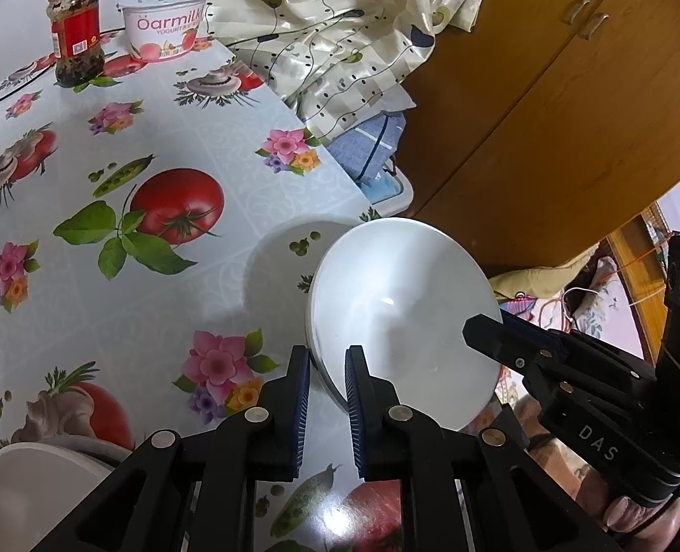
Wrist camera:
Prompt: Tell me the distance from the viewpoint to the bowl at (401, 312). Measure in m.
Response: The depth is 0.178 m.

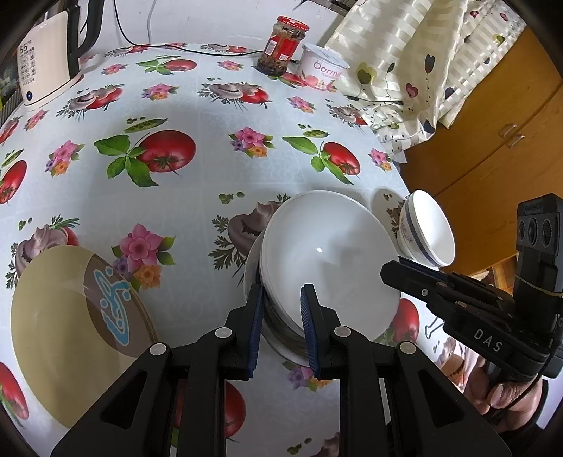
Prompt: Tell me the distance from the viewpoint to the yoghurt tub at (324, 67). Measure in m.
Response: The depth is 0.346 m.

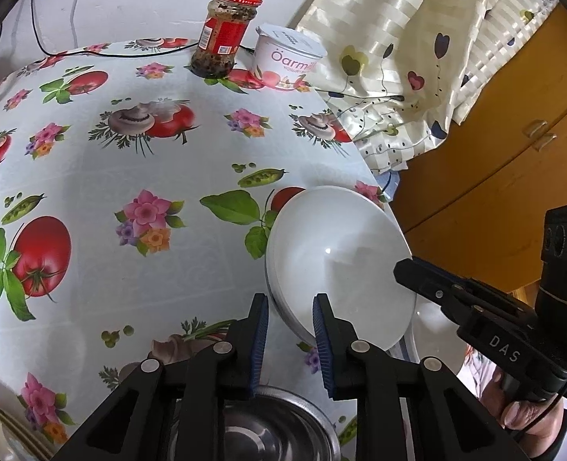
Prompt: Tell me the distance from the viewpoint to the spot at (334, 142). Measure in m.
Response: The depth is 0.321 m.

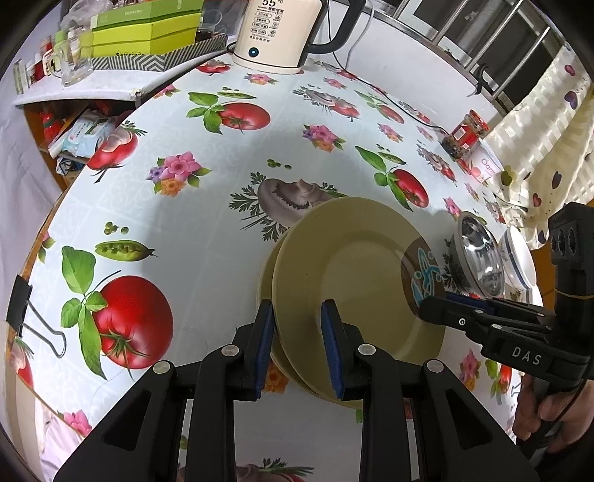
Prompt: Tell me the distance from the viewpoint to the spot at (260, 141). Measure in m.
Response: The depth is 0.230 m.

